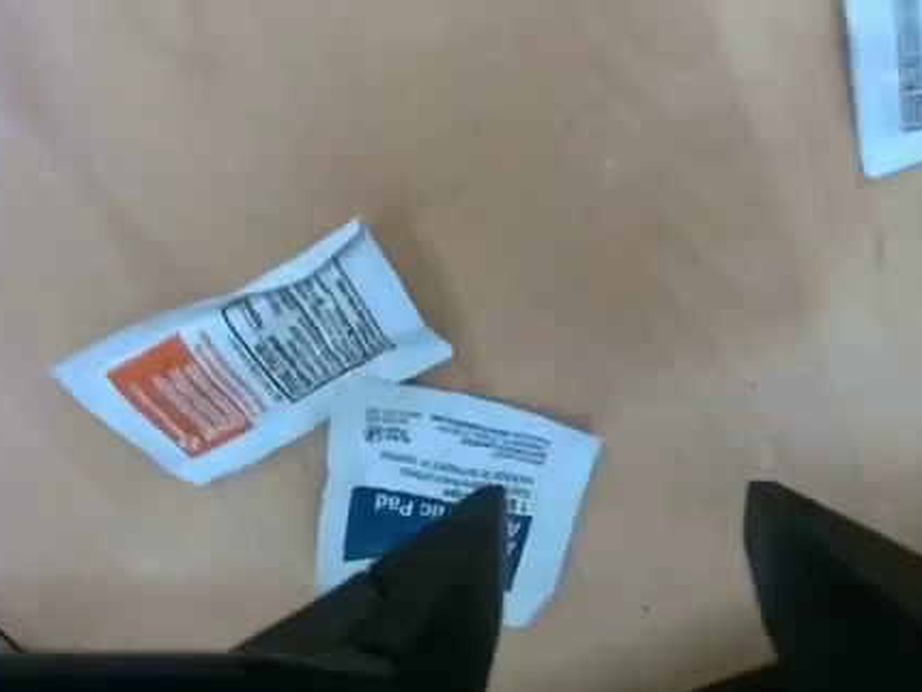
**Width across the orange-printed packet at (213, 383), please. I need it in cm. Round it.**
About 3 cm, judging by the image.

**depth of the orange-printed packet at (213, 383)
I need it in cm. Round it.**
12 cm from the camera.

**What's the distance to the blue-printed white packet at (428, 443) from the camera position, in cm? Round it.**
13 cm from the camera.

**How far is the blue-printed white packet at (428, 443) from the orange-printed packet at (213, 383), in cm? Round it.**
Approximately 4 cm.

